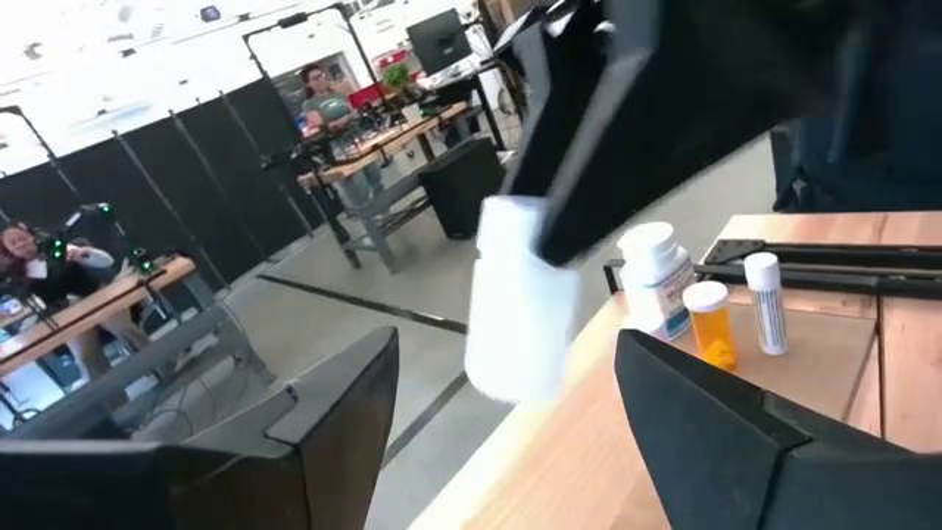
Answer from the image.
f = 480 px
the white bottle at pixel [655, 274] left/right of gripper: right
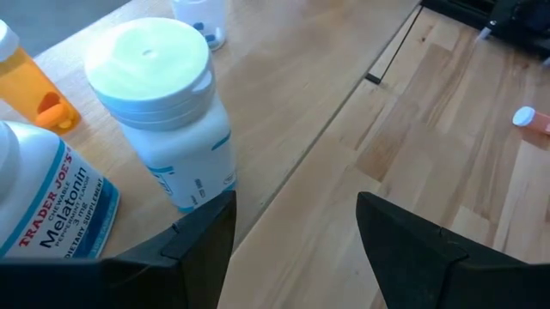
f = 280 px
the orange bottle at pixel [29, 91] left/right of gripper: left
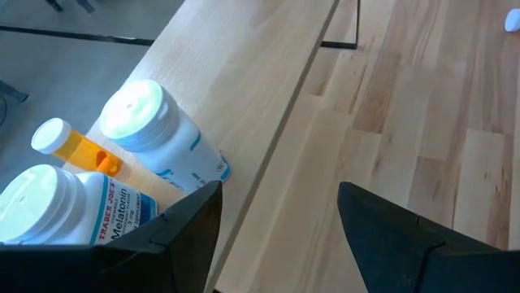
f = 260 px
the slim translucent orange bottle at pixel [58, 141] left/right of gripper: left
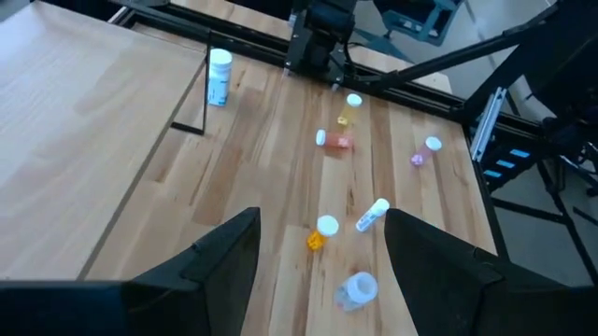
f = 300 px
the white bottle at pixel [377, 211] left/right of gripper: right
